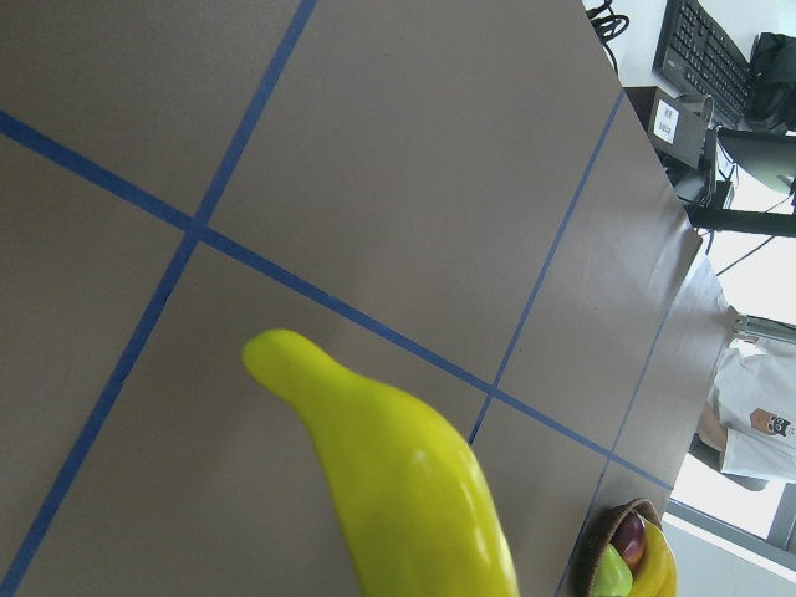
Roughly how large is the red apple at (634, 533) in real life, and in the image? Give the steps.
Physical span ≈ 6.8 cm
Endpoints: (621, 557), (642, 520)
Apparent span = sqrt((642 - 621)^2 + (557 - 520)^2) = 43 px
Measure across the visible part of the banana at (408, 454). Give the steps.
Physical span ≈ 2.8 cm
Endpoints: (332, 494), (455, 431)
Apparent span = sqrt((455 - 332)^2 + (494 - 431)^2) = 138 px
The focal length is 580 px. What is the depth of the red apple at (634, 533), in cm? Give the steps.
Distance = focal length * physical span / apparent span = 580 * 6.8 / 43 = 91.7 cm
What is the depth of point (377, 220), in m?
0.47
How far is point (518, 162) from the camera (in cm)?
57.7
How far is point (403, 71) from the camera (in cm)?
44.8
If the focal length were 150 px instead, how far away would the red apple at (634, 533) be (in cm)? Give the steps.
Distance = focal length * physical span / apparent span = 150 * 6.8 / 43 = 23.7 cm
